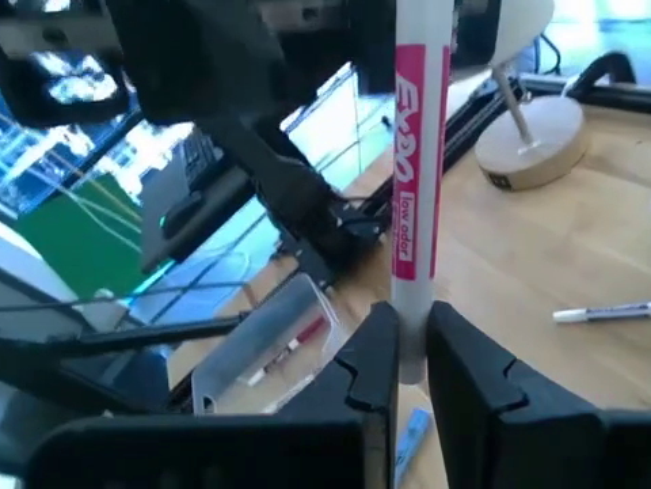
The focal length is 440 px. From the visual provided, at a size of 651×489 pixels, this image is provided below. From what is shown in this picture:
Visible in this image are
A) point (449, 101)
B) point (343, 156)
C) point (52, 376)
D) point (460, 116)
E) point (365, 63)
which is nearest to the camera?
point (365, 63)

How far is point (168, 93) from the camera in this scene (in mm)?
146

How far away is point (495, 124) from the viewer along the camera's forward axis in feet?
1.919

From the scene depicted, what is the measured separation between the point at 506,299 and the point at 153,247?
2.751 feet

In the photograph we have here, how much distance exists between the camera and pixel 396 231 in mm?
92

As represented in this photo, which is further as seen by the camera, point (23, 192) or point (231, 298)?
point (23, 192)

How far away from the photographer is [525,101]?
0.599m

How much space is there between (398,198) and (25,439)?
1.644 m

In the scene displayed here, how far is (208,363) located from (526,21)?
0.554m

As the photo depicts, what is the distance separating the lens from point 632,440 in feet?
0.107

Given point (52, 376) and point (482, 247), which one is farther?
point (52, 376)

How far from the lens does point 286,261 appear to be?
0.767m

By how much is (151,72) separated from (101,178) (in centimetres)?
329.5

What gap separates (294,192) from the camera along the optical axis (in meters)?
0.570

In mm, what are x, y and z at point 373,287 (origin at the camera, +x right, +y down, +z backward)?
(66, 57, -587)

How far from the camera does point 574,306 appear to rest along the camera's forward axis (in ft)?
1.278

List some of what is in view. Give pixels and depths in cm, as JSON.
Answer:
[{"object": "red label", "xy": [415, 177], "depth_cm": 8.5}]

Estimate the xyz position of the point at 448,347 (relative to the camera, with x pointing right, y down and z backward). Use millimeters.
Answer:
(22, 19, -78)
